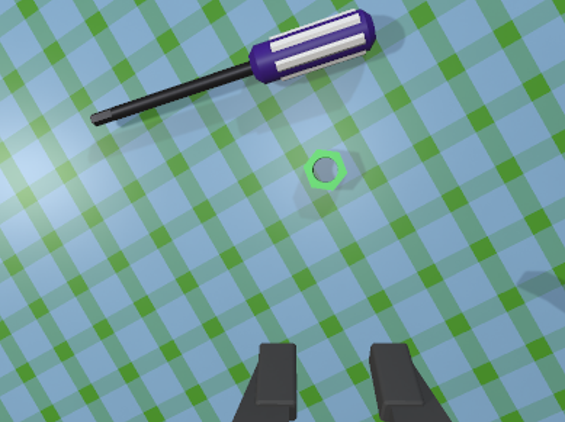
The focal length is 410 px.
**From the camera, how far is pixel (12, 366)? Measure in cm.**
Somewhere near 20.8 cm.

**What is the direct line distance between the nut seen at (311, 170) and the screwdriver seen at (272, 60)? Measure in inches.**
Best guess: 1.8 in.

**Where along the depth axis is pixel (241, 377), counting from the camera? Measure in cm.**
About 19.2 cm.

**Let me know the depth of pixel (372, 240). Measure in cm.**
The depth is 17.9 cm.

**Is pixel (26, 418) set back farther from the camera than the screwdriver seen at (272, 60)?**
Yes

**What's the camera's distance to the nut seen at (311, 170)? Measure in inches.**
Its depth is about 6.7 in.

